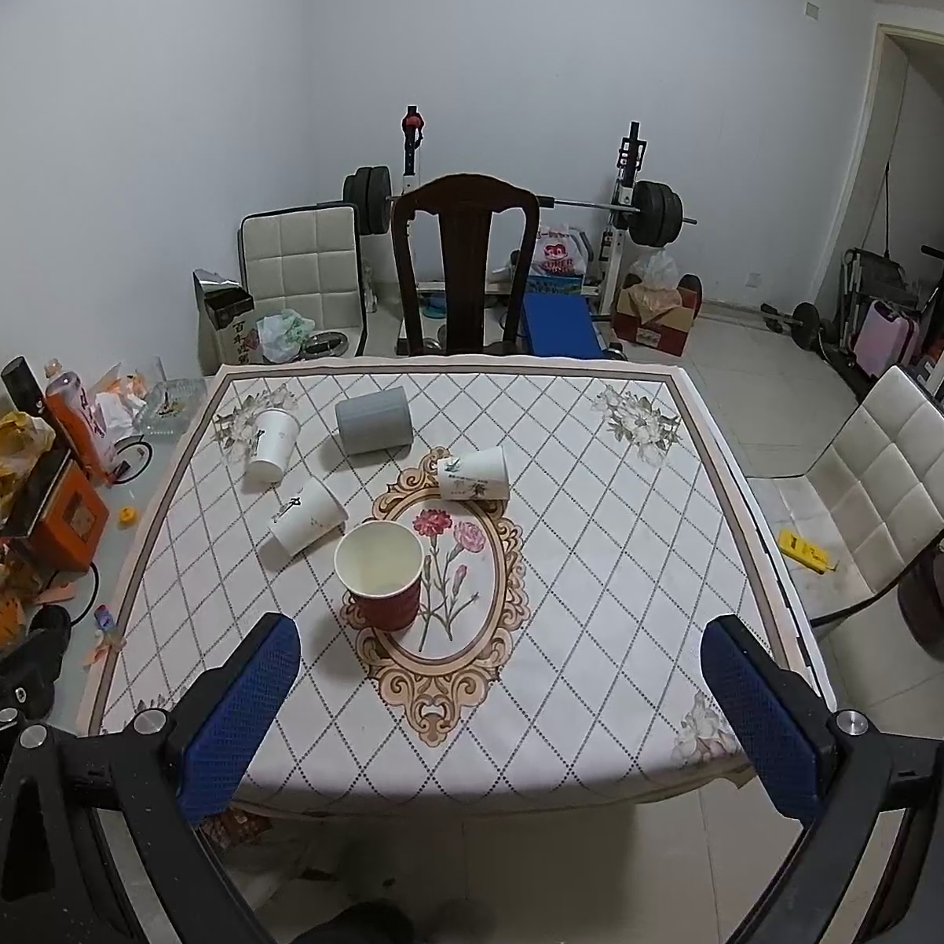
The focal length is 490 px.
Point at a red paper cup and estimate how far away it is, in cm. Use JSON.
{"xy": [382, 575], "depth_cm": 44.2}
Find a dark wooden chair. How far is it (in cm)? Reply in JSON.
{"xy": [466, 261], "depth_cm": 130.1}
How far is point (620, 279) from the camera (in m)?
2.280
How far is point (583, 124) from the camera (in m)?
1.837
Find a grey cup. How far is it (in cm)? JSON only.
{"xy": [374, 419], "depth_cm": 63.6}
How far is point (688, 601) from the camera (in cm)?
55.0
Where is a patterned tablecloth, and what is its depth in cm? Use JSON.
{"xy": [621, 575], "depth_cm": 57.3}
